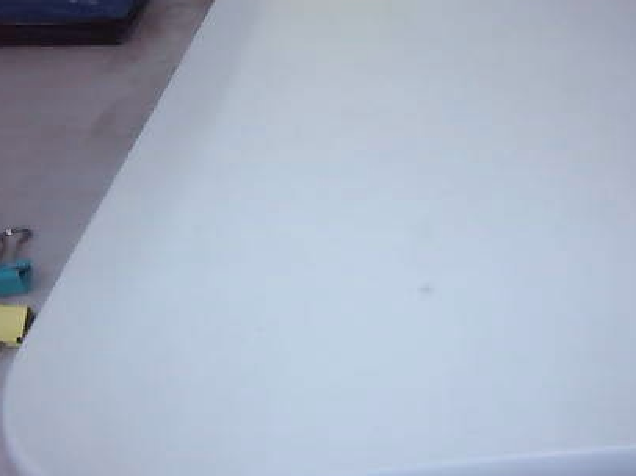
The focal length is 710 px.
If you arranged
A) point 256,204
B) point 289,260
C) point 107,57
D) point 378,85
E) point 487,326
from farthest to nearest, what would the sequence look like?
point 107,57 → point 378,85 → point 256,204 → point 289,260 → point 487,326

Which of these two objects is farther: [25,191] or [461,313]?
[25,191]

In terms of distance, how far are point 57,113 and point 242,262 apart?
268mm

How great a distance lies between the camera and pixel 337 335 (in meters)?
0.206

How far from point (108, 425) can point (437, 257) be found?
0.110m

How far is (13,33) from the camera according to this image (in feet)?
1.733

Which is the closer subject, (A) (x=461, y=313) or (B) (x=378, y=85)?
(A) (x=461, y=313)

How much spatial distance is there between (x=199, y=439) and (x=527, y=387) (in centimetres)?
8.7

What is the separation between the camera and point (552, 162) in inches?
10.41

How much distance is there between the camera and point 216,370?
7.94 inches

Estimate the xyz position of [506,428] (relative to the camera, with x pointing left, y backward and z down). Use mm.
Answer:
(-48, -174, 48)

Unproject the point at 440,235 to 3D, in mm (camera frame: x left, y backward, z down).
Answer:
(-41, -237, -1)

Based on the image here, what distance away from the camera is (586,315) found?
20.1 centimetres

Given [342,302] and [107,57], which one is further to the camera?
[107,57]

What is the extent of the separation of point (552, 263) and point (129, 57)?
376 mm

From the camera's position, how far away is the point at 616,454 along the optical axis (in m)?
0.164

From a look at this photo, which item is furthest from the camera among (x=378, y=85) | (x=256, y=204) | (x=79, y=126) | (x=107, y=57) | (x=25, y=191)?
(x=107, y=57)

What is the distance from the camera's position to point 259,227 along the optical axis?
0.827ft

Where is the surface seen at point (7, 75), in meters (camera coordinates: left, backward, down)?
(0.205, -0.503, -0.106)

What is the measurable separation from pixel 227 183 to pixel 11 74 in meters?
0.297

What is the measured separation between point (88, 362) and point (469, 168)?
0.488 feet

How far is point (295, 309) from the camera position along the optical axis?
8.55 inches

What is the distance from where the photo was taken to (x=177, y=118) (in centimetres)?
32.0
